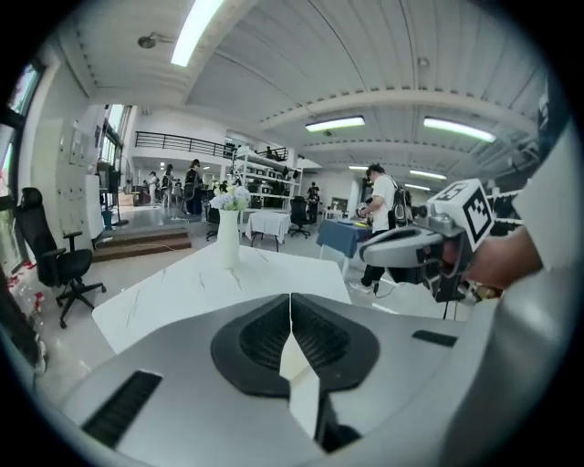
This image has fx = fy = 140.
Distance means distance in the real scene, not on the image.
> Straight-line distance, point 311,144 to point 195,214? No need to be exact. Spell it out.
four hundred forty-one centimetres
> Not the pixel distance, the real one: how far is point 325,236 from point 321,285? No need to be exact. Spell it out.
one hundred fifty-three centimetres
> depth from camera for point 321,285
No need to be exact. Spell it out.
fifty centimetres
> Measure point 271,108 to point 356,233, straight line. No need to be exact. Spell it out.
three hundred four centimetres
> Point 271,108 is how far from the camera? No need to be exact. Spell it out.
two hundred thirty-eight centimetres
